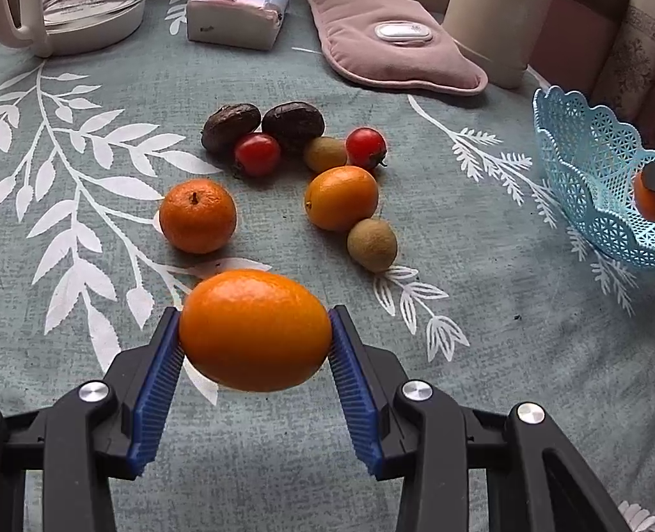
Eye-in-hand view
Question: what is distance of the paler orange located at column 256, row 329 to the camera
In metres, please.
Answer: About 0.099 m

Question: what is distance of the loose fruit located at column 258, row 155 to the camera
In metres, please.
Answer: About 0.229 m

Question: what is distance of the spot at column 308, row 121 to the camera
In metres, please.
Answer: About 0.237 m

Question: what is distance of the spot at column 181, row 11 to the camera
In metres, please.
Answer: About 0.372 m

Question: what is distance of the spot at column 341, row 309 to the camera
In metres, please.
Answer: About 0.117 m

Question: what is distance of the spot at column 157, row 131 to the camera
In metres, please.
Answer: About 0.245 m

